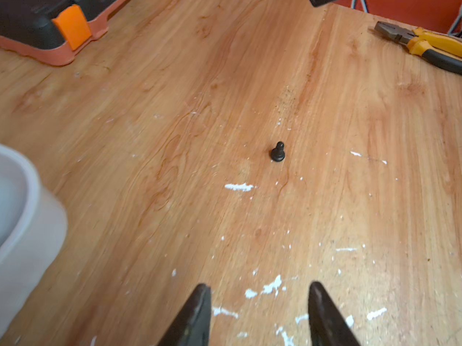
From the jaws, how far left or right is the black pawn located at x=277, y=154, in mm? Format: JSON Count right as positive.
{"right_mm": 21}
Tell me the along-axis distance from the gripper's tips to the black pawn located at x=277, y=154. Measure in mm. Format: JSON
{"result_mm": 174}
